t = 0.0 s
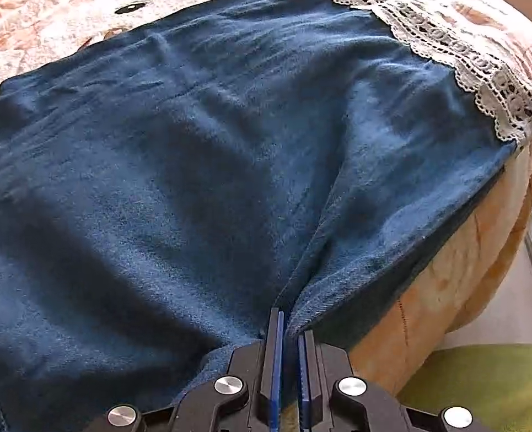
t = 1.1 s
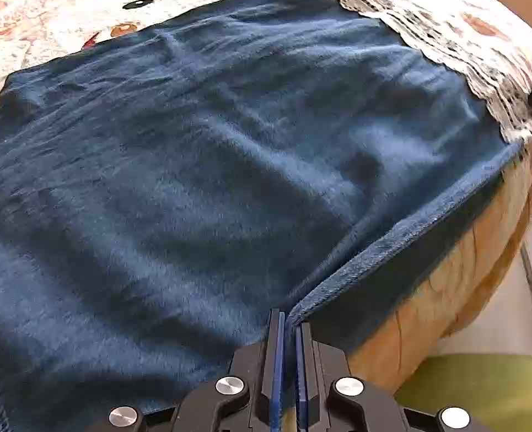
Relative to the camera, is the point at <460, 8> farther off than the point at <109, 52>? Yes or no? Yes
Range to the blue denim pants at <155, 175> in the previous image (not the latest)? About 0.138 metres
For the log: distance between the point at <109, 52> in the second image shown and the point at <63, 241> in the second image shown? About 0.124 metres
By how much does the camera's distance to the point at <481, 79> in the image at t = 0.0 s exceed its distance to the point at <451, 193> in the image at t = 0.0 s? About 0.032 metres
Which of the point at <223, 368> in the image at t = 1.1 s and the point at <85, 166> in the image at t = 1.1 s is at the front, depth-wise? The point at <223, 368> in the image at t = 1.1 s
